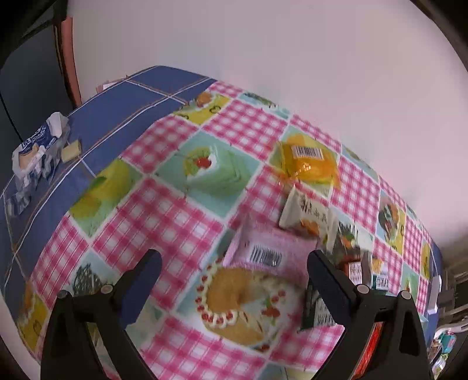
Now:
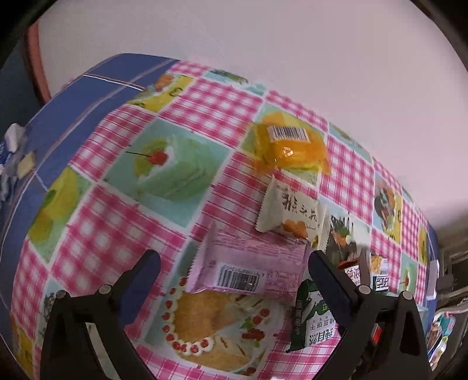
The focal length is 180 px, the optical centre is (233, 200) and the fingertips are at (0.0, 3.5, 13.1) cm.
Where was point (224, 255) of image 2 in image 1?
[256, 237]
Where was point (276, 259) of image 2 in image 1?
[295, 245]
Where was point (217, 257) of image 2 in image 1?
[251, 238]
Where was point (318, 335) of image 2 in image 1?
[325, 316]
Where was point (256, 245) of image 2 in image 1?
[280, 233]
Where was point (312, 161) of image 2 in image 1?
[326, 176]
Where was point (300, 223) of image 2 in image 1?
[313, 223]
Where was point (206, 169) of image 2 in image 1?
[241, 175]
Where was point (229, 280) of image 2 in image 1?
[259, 257]
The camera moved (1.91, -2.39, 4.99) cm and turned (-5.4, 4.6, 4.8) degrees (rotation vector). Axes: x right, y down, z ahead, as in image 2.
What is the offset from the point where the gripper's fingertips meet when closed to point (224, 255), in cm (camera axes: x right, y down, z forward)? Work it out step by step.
Same point in image 1: (256, 237)
Lens distortion: small
Corrected for the turn = (256, 237) rotated by (5.4, -4.6, -4.8) degrees = (243, 218)
Parallax in y = 218 - 255 = -37 px
Pixels from centre = 218 - 200 = 18 px
Depth = (focal length * move down - pixels from centre * move ahead) / parallax = (180 * (-2.39) - 18 * 4.99) / (-37) = (-430.2 - 89.82) / (-37) = -520.02 / (-37) = 14.1 cm
Right of the camera = (x - centre x) * depth / focal length = (224 - 233) * 14.1 / 180 = -0.7 cm
Down from the camera = (y - centre y) * depth / focal length = (255 - 200) * 14.1 / 180 = 4.3 cm
Offset = (right, down, depth) - fingertips = (-0.7, 4.3, 14.1) - (0.0, 3.5, 13.1) = (-0.7, 0.8, 1.0) cm
Would closing now pinch that exact spot? maybe
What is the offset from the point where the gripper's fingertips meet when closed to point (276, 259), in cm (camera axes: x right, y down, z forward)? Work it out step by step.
Same point in image 1: (295, 245)
Lens distortion: small
Corrected for the turn = (295, 245) rotated by (5.4, -4.6, -4.8) degrees = (281, 222)
Parallax in y = 222 - 259 = -37 px
Pixels from centre = 222 - 200 = 22 px
Depth = (focal length * move down - pixels from centre * move ahead) / parallax = (180 * (-2.39) - 22 * 4.99) / (-37) = (-430.2 - 109.78) / (-37) = -539.98 / (-37) = 14.6 cm
Right of the camera: about 3.8 cm
Down from the camera: about 5.0 cm
Offset = (right, down, depth) - fingertips = (3.8, 5.0, 14.6) - (0.0, 3.5, 13.1) = (3.8, 1.5, 1.5) cm
Would closing now pinch that exact spot? no
